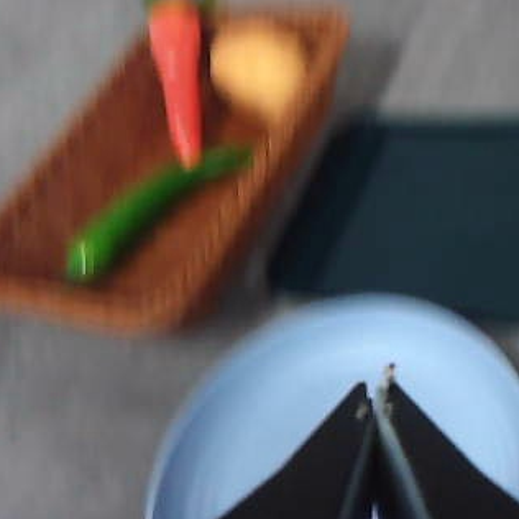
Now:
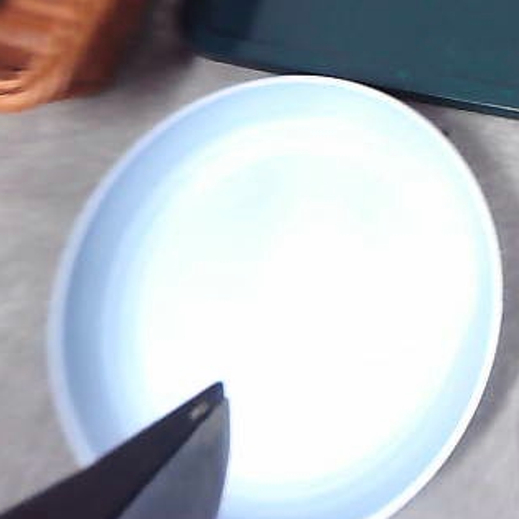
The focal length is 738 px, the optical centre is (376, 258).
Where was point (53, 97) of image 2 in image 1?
[177, 318]
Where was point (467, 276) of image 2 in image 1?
[512, 457]
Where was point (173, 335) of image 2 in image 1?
hidden
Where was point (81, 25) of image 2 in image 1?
[205, 265]
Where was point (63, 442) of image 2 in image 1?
out of view
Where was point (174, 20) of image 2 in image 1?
[265, 272]
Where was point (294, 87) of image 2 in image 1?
[364, 311]
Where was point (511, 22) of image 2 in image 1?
out of view
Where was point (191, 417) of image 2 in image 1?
on the gripper
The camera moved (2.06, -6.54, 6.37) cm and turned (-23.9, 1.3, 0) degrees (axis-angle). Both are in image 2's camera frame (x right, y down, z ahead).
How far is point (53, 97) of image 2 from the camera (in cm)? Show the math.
Match in image 1: (177, 318)
Lens distortion: small
With the camera's turn undone = (177, 318) rotated by (23.9, -1.3, 0) degrees = (147, 0)
Parallax in y = 0 - 97 = -97 px
Pixels from centre = 0 - 258 = -258 px
Depth = (focal length · move down - pixels from centre · move ahead) / parallax = (738 · (-6.54) - (-258) · 6.37) / (-97) = (-4826.52 - (-1643.46)) / (-97) = -3183.06 / (-97) = 32.8 cm
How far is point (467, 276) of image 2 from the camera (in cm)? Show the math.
Match in image 1: (512, 457)
Lens distortion: small
With the camera's turn undone = (512, 457) rotated by (23.9, -1.3, 0) degrees = (492, 143)
Parallax in y = 143 - 276 = -133 px
Pixels from centre = 143 - 258 = -115 px
Depth = (focal length · move down - pixels from centre · move ahead) / parallax = (738 · (-6.54) - (-115) · 6.37) / (-133) = (-4826.52 - (-732.55)) / (-133) = -4093.97 / (-133) = 30.8 cm
